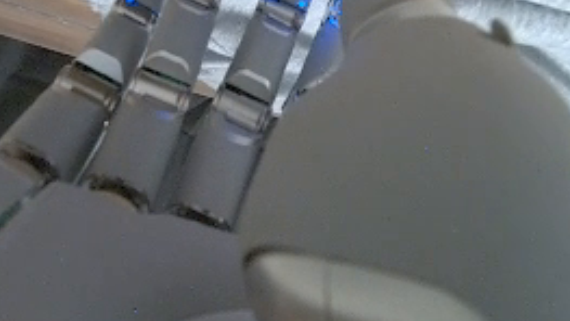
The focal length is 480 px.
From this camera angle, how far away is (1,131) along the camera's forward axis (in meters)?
0.691

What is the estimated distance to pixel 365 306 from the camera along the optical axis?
0.049m

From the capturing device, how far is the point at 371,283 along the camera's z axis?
0.049 meters

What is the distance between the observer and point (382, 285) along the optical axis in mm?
49

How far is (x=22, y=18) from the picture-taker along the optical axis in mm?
509
